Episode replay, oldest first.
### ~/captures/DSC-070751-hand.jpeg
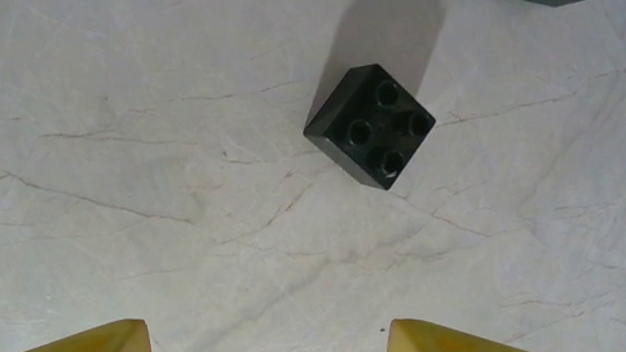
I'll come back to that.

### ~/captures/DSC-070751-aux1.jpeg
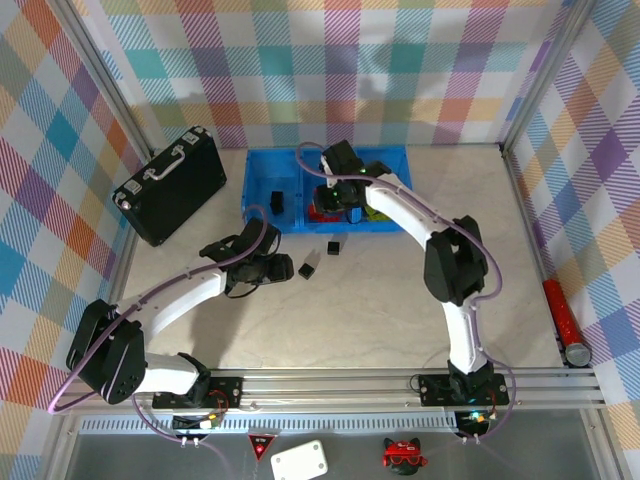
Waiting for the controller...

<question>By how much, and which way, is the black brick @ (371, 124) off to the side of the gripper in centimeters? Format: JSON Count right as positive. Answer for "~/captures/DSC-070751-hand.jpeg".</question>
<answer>{"right_cm": 3.5}</answer>
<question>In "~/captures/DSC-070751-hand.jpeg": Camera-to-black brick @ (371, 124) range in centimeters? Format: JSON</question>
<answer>{"answer_cm": 17.1}</answer>
